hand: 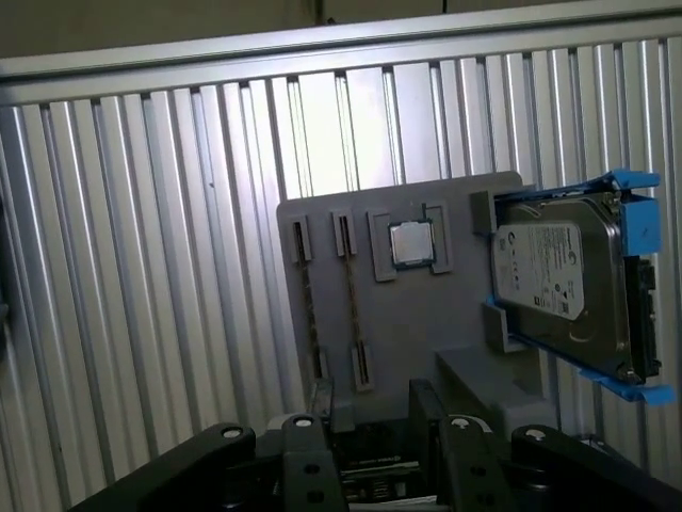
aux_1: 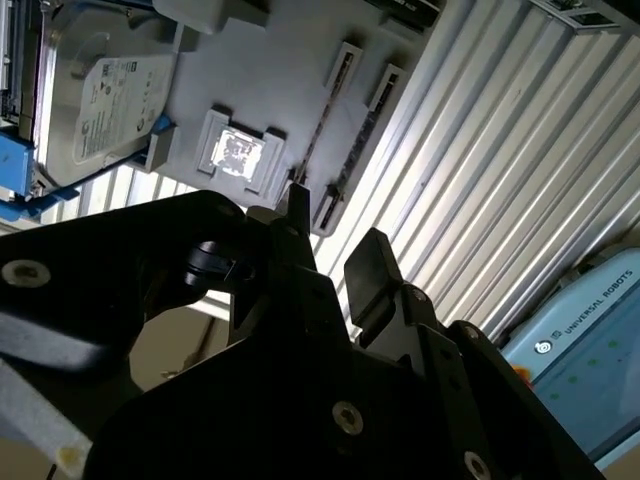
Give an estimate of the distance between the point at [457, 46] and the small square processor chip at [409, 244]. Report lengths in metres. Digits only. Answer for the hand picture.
0.17

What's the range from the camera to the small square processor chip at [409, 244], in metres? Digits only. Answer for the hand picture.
0.34

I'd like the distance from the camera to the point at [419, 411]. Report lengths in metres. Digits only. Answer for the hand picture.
0.13

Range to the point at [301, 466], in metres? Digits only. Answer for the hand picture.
0.09

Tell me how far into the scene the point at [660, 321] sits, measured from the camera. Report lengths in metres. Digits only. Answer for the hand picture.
0.37

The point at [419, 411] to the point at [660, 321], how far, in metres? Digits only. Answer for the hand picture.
0.35

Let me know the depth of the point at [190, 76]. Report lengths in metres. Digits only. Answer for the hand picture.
0.33

